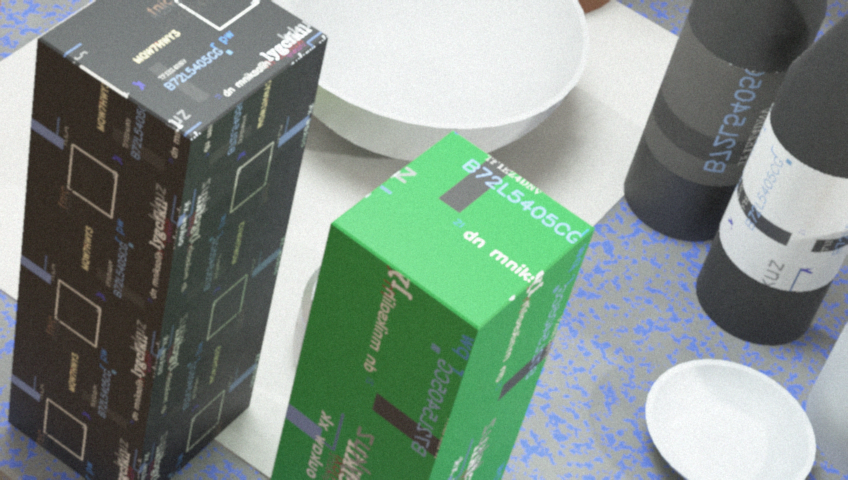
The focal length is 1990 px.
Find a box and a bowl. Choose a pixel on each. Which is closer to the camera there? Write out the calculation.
Box: at (155, 225), depth ≈ 70.8 cm
Bowl: at (728, 424), depth ≈ 92.0 cm
Comparison: 70.8 < 92.0
Answer: box
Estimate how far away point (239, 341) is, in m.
0.818
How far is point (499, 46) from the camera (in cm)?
104.9
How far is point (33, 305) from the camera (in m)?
0.783
